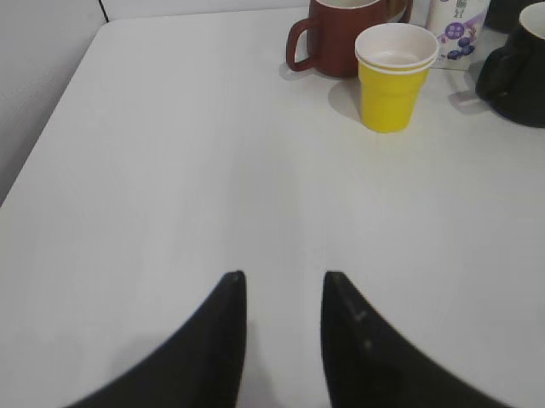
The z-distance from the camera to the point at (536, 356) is 27 cm.
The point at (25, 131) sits 51 cm from the camera.
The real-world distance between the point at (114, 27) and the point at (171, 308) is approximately 47 cm.
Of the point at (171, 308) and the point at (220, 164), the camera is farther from the point at (220, 164).
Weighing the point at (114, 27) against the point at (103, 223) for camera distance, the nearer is the point at (103, 223).
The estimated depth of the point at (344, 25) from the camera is 44 cm.
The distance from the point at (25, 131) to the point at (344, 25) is 39 cm.
